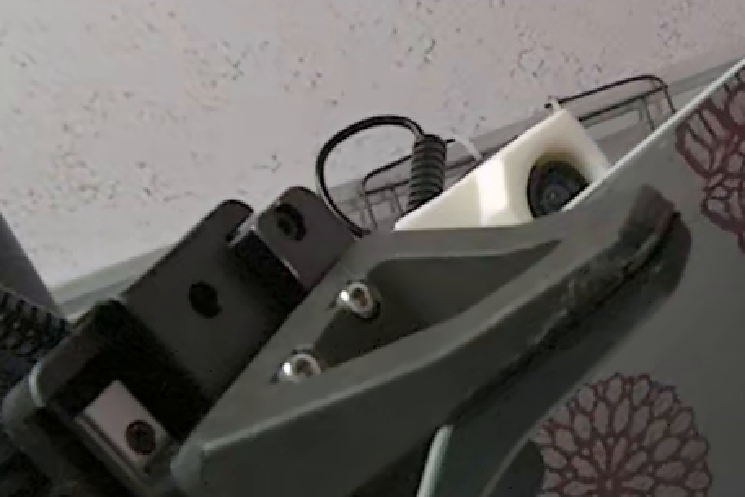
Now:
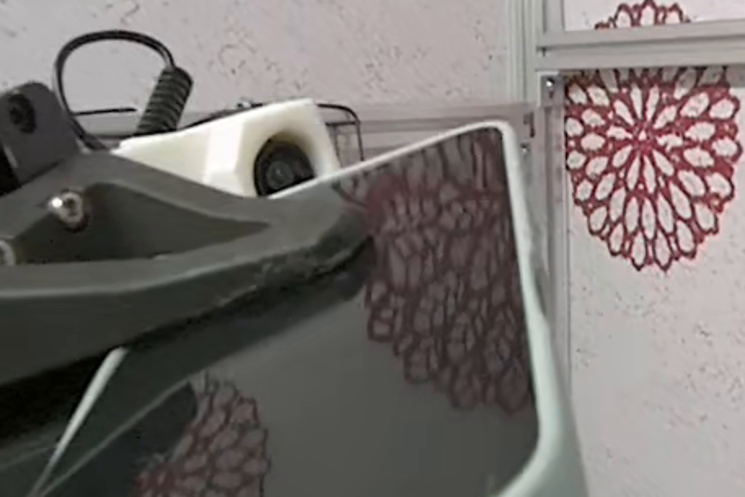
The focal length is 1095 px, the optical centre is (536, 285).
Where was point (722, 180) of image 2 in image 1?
out of view
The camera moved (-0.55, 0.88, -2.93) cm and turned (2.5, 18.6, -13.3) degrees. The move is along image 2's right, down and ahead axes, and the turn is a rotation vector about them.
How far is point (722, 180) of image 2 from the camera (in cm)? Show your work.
In image 1: out of view, so can't triangulate
Depth ≈ 84.5 cm
